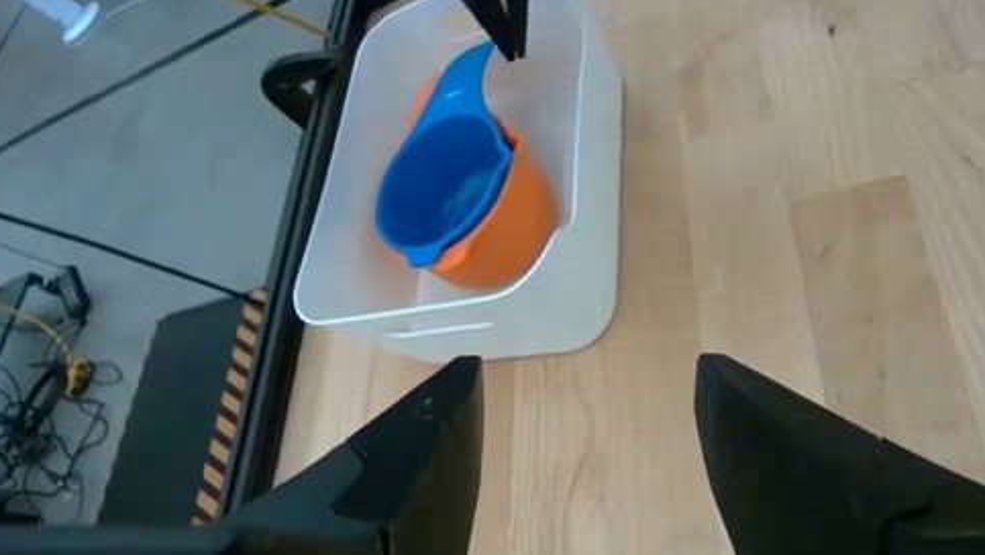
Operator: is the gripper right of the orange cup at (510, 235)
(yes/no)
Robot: Yes.
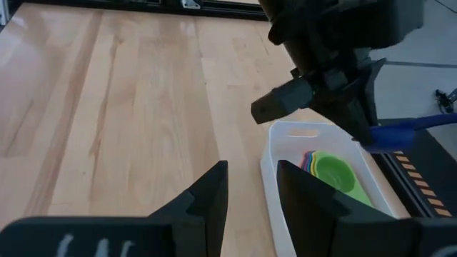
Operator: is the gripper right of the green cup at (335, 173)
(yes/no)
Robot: No.
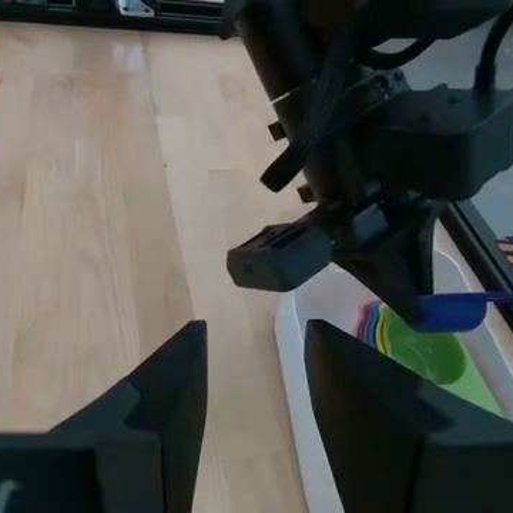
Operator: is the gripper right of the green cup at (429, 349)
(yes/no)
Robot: No.
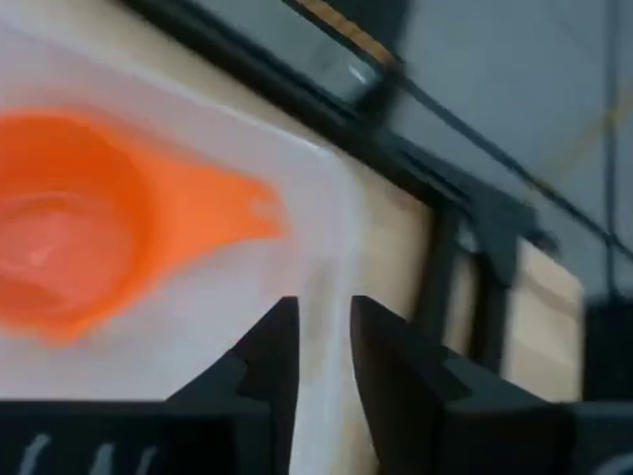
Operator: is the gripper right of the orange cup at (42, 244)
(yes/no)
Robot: Yes.
